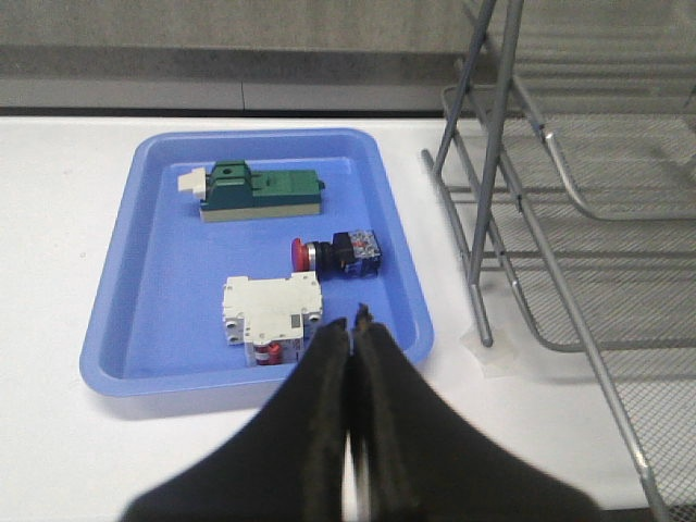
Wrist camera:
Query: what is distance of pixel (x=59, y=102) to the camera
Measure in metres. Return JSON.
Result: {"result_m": 0.667}
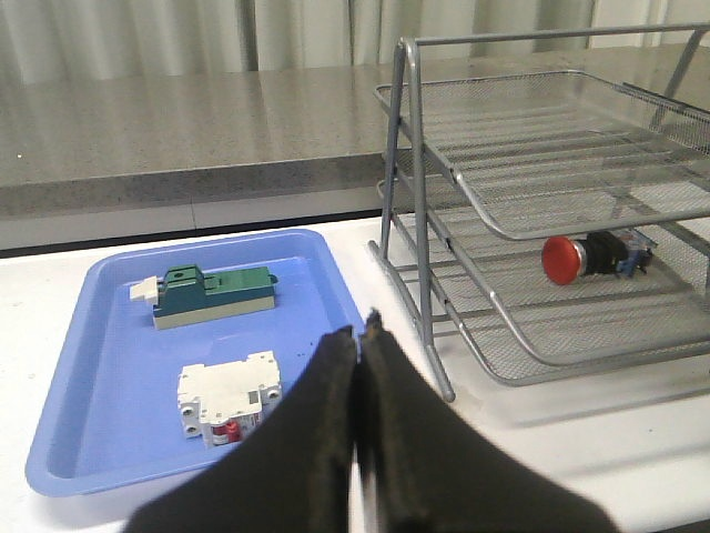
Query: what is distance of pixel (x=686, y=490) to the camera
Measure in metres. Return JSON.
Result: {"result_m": 0.367}
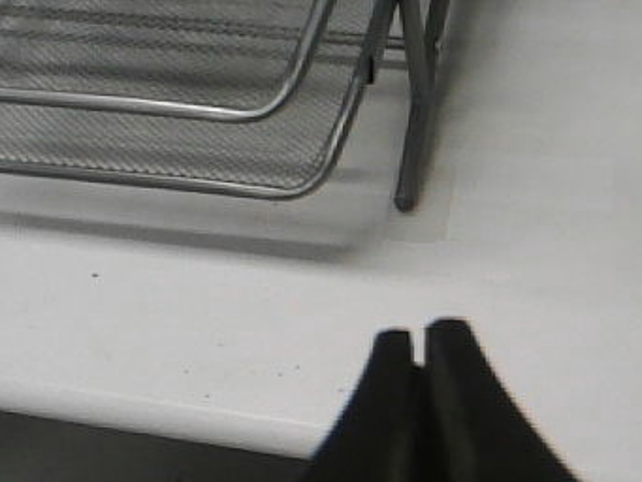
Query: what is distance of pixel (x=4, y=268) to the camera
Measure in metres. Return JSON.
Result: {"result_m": 0.474}
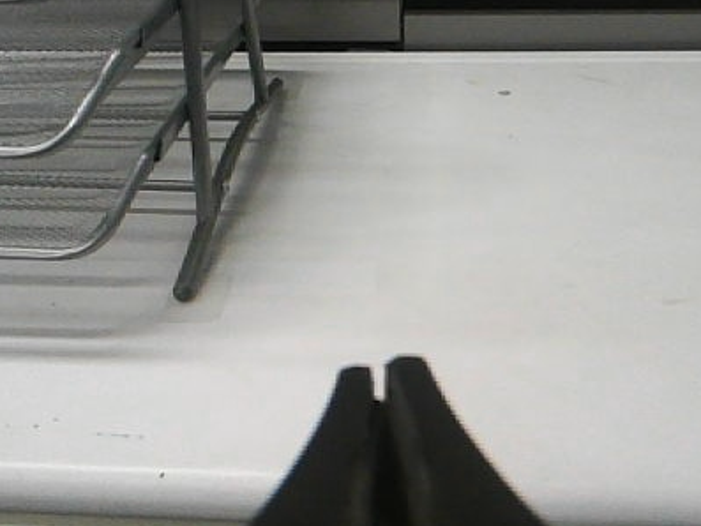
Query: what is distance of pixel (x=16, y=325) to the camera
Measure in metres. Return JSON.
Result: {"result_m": 0.431}
